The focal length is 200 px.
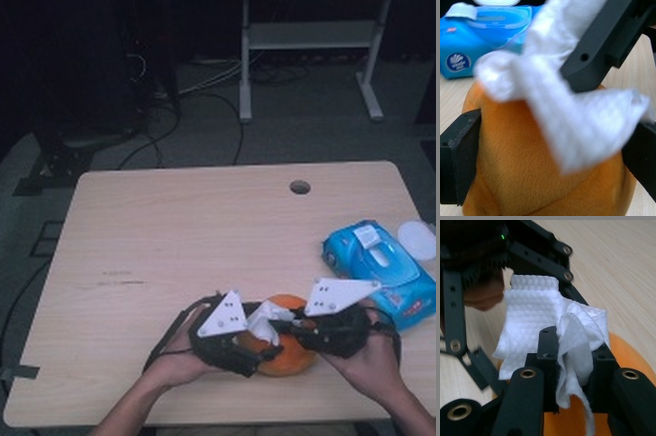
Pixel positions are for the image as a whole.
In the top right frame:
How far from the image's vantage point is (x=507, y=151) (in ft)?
0.274

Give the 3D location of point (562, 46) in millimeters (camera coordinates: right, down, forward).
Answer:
(5, -22, 70)

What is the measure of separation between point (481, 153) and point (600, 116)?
0.167 feet

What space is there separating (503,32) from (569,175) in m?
0.243

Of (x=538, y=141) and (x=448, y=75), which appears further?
(x=448, y=75)

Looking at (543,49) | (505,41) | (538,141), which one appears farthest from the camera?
(505,41)

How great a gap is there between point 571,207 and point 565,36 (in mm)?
74

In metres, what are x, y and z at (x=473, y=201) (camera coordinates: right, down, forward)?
(-0.032, 0.040, 0.082)

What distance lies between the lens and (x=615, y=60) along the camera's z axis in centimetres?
7.5

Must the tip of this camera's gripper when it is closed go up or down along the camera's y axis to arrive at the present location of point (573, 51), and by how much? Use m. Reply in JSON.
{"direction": "up", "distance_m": 0.027}

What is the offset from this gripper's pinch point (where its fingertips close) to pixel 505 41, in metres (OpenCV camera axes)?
(-0.061, -0.100, 0.156)

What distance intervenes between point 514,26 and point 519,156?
24.5cm

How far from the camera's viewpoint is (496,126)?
8.2 cm

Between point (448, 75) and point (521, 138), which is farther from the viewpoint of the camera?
point (448, 75)

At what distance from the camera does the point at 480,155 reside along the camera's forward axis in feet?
0.269

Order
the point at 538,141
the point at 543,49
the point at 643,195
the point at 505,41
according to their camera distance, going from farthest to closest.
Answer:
the point at 505,41 → the point at 643,195 → the point at 538,141 → the point at 543,49

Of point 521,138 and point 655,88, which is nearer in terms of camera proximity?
point 521,138

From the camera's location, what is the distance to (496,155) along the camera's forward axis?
7.9cm

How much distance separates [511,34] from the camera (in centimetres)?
27.4

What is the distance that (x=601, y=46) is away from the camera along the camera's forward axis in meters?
0.067

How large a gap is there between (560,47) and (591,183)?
0.061m

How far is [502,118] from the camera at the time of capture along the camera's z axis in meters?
0.083

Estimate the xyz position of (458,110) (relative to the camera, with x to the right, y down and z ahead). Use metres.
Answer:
(-0.118, 0.004, 0.250)

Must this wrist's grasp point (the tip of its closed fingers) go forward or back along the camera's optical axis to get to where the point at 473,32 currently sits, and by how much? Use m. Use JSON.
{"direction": "forward", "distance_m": 0.154}

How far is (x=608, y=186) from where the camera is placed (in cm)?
9.2

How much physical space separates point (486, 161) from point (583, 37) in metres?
0.062

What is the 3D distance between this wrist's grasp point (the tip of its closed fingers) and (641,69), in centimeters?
25.6
